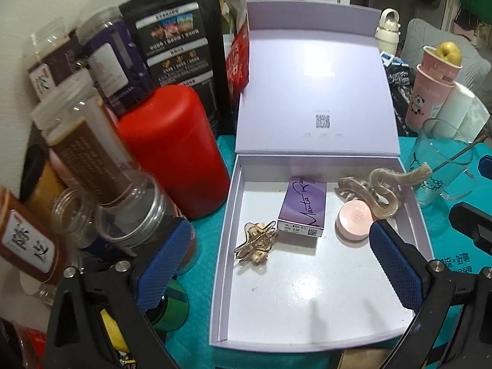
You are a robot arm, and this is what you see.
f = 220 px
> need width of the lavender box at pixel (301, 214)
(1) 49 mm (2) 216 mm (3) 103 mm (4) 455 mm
(1)
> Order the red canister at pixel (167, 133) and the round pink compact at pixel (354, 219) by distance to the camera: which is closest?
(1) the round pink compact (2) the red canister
(2)
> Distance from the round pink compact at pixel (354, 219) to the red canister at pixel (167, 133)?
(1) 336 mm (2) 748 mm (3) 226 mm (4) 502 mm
(3)
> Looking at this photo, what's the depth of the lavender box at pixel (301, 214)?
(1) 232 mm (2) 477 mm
(1)
